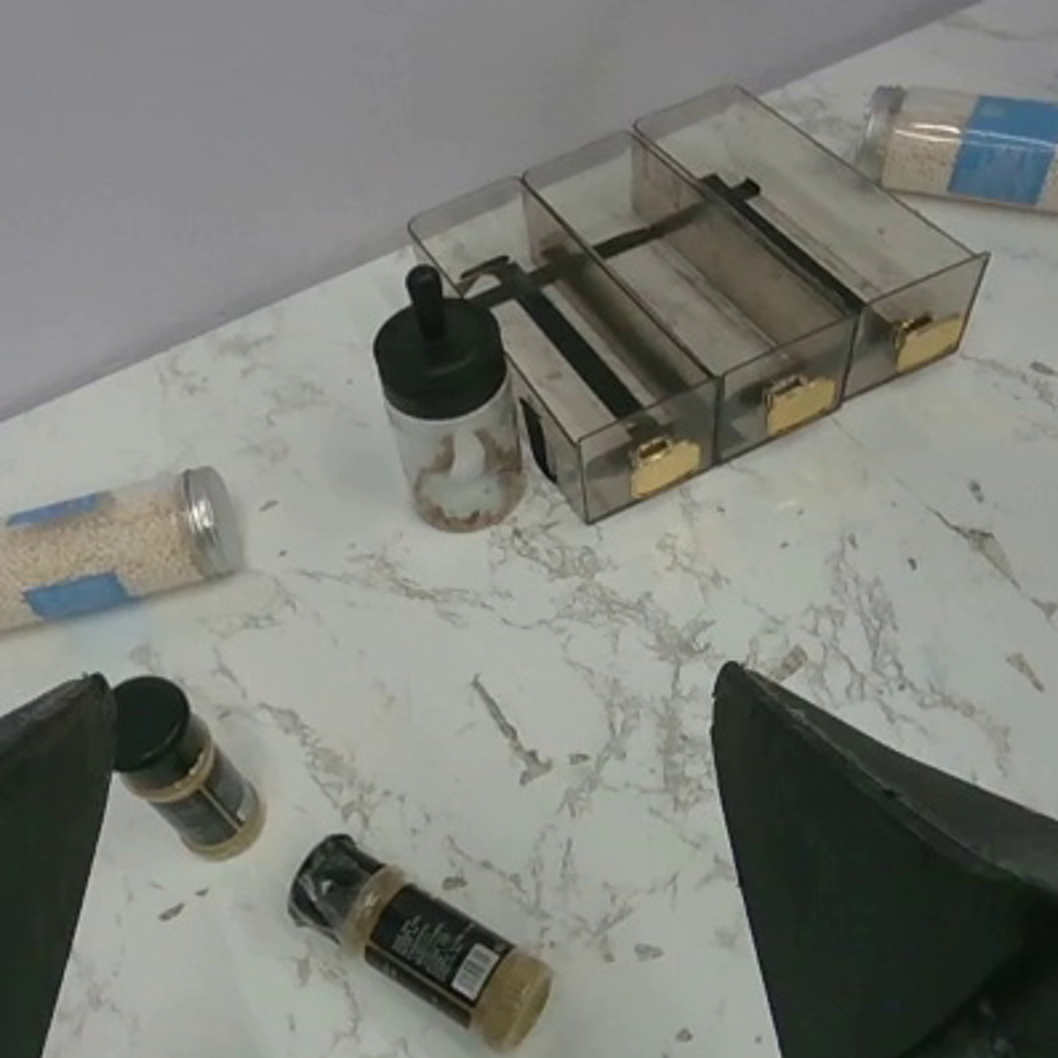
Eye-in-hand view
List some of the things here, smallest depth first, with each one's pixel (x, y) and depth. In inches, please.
1. spice jar: [486, 984], 15.3 in
2. spice jar: [166, 755], 15.8 in
3. spice jar: [451, 406], 19.3 in
4. clear plastic jar with grains: [467, 473], 20.7 in

